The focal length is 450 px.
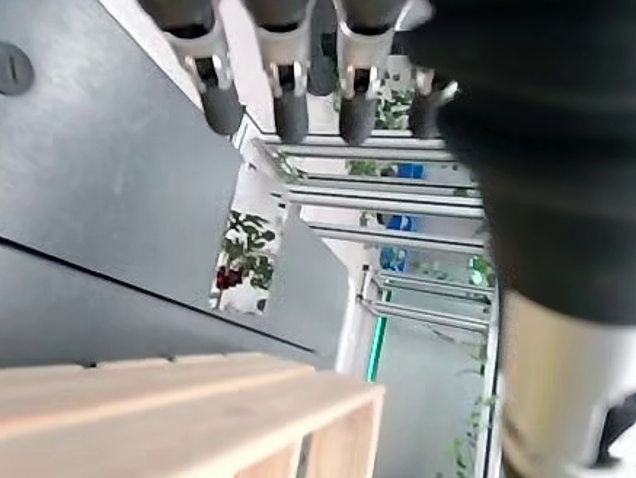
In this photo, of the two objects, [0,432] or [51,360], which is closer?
[0,432]

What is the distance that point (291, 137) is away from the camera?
0.560 feet

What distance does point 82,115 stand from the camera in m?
0.279

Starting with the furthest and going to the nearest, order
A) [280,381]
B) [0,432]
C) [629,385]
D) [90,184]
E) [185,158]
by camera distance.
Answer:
[185,158] → [280,381] → [90,184] → [0,432] → [629,385]

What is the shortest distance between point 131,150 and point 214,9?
0.759 ft

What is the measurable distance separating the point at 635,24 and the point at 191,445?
175 mm

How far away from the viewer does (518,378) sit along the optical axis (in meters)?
0.075

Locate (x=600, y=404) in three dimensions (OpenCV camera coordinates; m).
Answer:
(0.043, 0.025, 0.067)

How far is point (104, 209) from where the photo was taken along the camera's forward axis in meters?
0.294

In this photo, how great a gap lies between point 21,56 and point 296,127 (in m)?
0.168

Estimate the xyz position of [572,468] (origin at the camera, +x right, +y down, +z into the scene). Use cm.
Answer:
(4.4, 4.0, 7.5)

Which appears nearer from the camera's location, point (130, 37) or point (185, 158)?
point (130, 37)

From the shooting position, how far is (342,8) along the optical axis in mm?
125

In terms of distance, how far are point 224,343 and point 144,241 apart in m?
0.141

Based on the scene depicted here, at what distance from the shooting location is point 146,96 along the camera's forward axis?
1.070 ft

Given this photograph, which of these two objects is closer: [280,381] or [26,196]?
[26,196]

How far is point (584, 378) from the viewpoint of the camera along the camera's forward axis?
66 millimetres

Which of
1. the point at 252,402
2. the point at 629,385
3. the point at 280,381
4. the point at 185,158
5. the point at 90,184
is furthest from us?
the point at 185,158

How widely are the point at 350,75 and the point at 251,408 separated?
170 mm

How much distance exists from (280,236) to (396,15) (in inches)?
16.38

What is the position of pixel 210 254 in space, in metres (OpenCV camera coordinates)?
(-0.093, 0.014, 0.401)

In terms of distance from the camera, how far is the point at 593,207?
54 millimetres

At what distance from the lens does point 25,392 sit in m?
0.205
